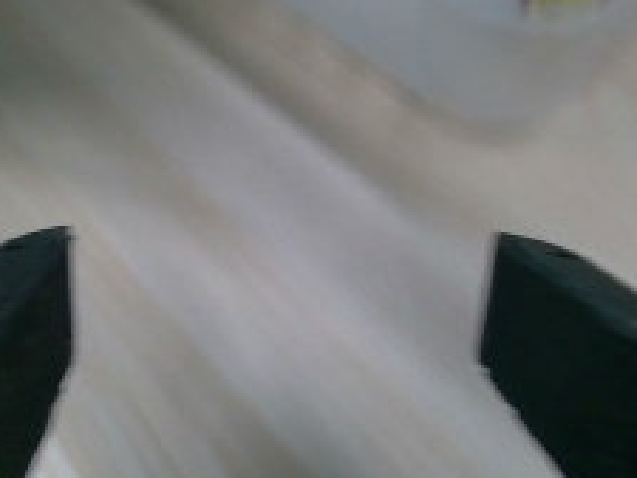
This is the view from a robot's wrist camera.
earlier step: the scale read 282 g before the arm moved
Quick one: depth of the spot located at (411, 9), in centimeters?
16.0
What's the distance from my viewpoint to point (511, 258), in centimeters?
9.5
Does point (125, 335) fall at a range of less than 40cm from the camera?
yes
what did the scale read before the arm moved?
282 g
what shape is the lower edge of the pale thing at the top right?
it looks rounded, though it's pretty blurry.
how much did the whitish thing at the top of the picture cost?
can't tell from a photo
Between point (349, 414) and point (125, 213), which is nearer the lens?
point (349, 414)
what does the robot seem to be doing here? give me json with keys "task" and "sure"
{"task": "unclear, the open gripper is over a pale surface with nothing between its fingers", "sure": false}
